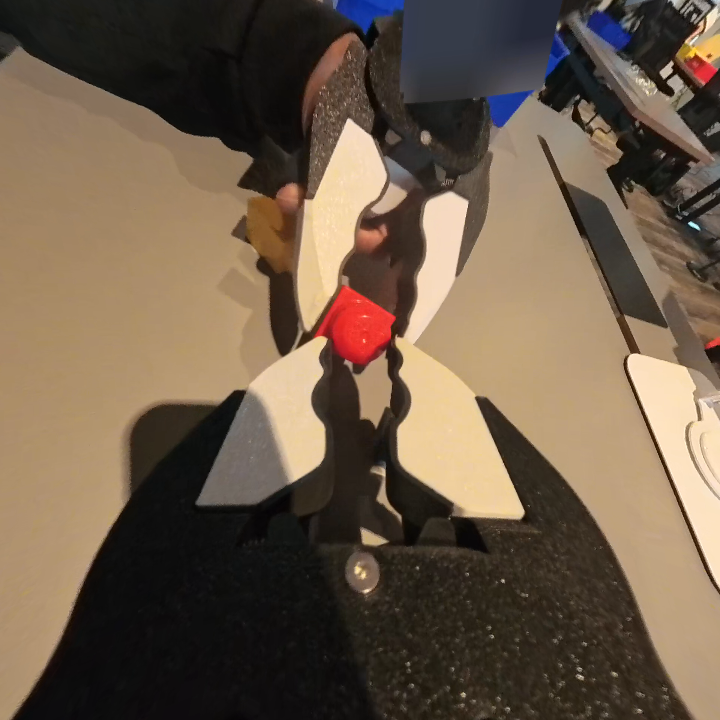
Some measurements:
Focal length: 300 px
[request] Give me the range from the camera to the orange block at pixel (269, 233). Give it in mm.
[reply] The orange block at pixel (269, 233) sits about 194 mm away.
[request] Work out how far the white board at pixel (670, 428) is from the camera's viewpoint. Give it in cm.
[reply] About 30.1 cm from the camera.
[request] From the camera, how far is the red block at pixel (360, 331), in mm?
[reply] It's 131 mm away.
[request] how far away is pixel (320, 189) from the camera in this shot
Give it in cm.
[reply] Its depth is about 13.0 cm.
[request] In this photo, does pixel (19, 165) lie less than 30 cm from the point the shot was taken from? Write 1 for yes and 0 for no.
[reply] 1
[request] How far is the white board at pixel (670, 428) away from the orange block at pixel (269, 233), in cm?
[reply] 41.1 cm
